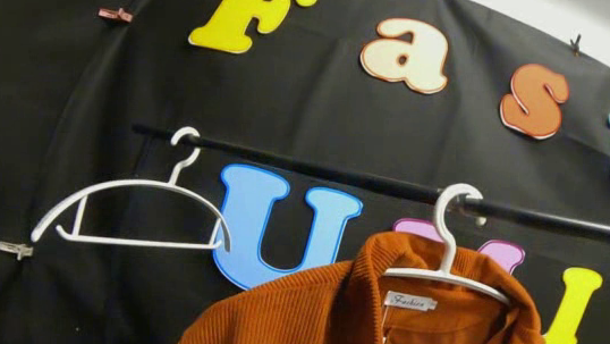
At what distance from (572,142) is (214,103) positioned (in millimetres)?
944

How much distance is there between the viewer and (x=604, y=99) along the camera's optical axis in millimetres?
791

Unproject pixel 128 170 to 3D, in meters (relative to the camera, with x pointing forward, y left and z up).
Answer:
(0.851, 0.456, 0.008)

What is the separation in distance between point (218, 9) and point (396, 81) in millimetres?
549

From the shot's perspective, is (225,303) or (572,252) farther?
(572,252)

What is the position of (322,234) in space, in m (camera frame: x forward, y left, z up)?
(0.789, -0.036, -0.155)

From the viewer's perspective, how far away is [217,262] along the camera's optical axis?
0.784m

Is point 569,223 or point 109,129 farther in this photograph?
point 109,129

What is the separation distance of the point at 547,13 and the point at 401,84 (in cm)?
112.0

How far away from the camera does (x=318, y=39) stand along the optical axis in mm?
885

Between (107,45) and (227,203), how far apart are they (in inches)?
25.55

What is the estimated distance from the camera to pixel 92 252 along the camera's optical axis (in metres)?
0.835

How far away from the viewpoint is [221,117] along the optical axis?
33.64 inches

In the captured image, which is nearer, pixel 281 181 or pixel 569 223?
pixel 569 223

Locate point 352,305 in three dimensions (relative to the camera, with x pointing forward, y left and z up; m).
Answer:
(0.254, -0.031, -0.114)

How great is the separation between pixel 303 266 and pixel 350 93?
46.9 cm

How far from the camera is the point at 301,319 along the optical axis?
253mm

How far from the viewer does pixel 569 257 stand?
0.707 m

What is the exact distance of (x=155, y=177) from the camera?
83.2 centimetres

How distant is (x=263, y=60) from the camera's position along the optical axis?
34.46 inches

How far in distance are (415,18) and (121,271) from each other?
3.567 feet
